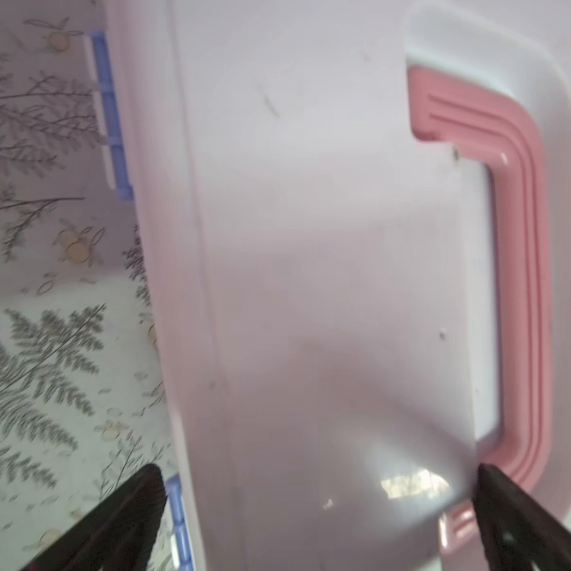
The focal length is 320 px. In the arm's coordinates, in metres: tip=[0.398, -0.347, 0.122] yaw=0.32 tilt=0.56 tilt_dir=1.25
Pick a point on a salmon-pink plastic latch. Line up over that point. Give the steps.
Salmon-pink plastic latch: at (458, 113)
Spot straight below the gripper: (254, 380)
Error right in the picture ≈ 0.029 m
Error up in the picture ≈ 0.095 m
Picture right, in the arm's axes = (cos(yaw), sin(yaw)) = (cos(0.32), sin(0.32)) = (0.949, 0.315)
Picture up, in the arm's axes = (-sin(yaw), cos(yaw)) = (-0.315, 0.949)
Move = error right × picture right + error up × picture up = 0.029 × (0.949, 0.315) + 0.095 × (-0.315, 0.949) = (-0.002, 0.099) m
New position = tip + move = (0.398, -0.347) + (-0.002, 0.099) = (0.396, -0.248) m
Length of the move = √((-0.002)² + 0.099²) = 0.099 m
Lined up before the move (within 0.02 m)? 0.099 ≥ 0.02, so no
